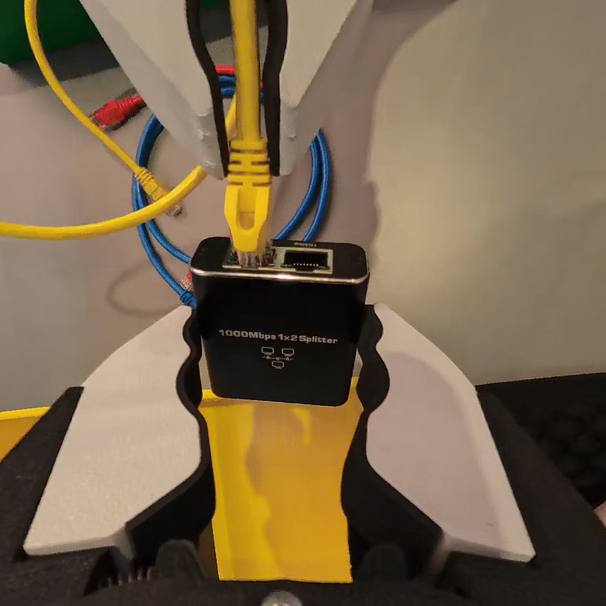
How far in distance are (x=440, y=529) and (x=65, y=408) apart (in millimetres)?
76

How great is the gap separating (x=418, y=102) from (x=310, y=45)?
23.8 cm

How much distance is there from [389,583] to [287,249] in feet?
0.298

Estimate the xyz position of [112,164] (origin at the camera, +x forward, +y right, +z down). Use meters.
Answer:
(0.339, -0.162, -0.114)

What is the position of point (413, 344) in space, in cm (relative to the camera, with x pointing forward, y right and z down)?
(10.8, 2.9, 1.2)

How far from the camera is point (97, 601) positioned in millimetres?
46

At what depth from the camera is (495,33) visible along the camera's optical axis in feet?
0.950

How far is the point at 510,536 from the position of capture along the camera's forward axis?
0.061m

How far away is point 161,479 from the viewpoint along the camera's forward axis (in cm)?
6.7

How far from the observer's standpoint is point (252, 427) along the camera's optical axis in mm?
308

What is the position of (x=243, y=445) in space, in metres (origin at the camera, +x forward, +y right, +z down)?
(0.309, -0.050, 0.115)

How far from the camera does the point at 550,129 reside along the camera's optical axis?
28.1 cm

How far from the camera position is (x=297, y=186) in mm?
310

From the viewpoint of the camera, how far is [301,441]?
0.986 ft

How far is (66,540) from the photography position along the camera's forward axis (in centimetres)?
5.6
